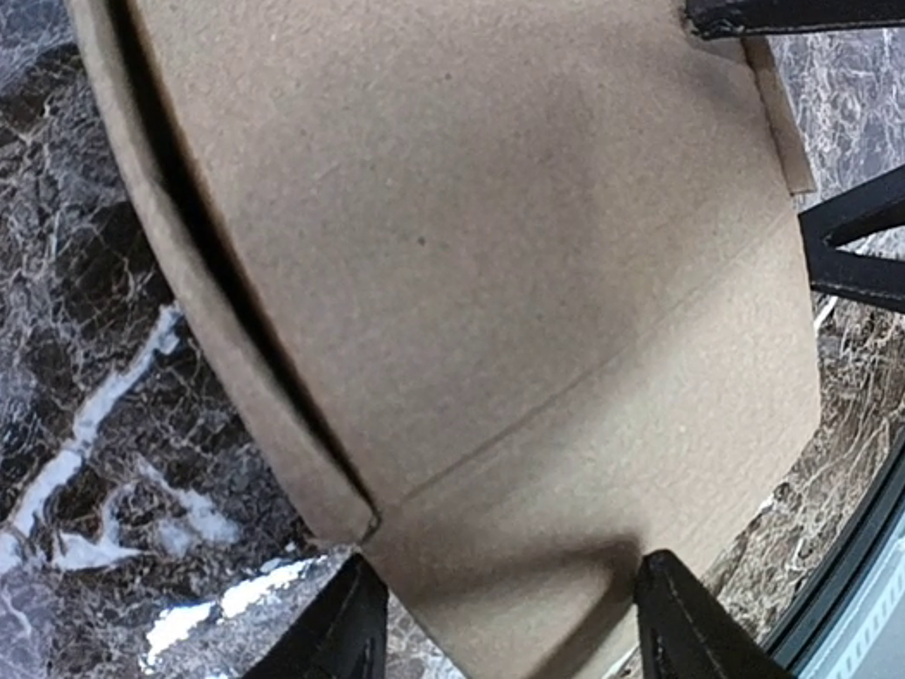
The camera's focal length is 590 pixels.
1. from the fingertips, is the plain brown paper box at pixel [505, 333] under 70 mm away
yes
